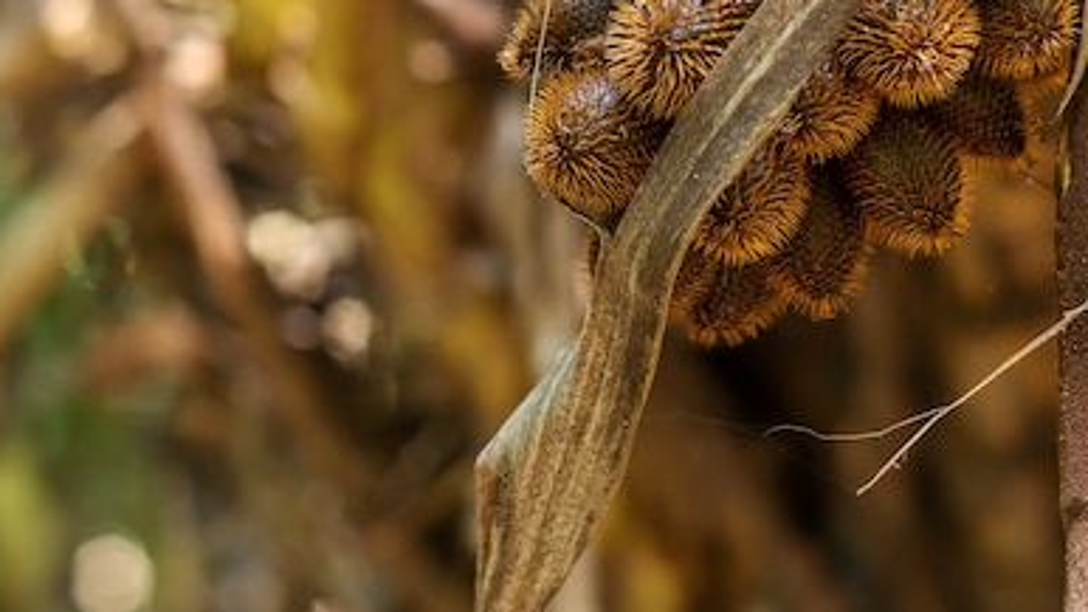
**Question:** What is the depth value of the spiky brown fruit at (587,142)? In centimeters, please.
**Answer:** The spiky brown fruit at (587,142) sits about 99 centimeters away.

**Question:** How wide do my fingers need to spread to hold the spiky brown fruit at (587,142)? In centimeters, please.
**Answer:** About 5 centimeters, judging by the image.

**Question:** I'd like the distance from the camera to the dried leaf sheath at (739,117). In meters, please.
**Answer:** It's 0.95 meters away.

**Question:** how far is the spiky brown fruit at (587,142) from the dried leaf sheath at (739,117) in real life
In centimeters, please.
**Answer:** ~6 centimeters

